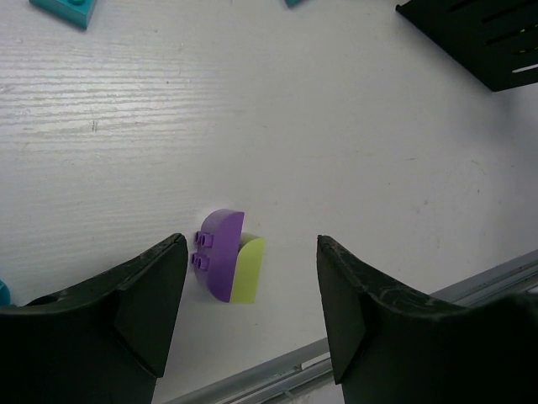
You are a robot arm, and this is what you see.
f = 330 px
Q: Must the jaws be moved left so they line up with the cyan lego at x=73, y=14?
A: yes
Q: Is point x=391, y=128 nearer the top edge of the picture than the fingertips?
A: yes
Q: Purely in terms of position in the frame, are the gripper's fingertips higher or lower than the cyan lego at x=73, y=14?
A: lower
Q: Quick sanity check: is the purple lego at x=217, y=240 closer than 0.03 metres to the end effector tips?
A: no
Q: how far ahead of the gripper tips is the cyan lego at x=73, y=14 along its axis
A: about 0.127 metres
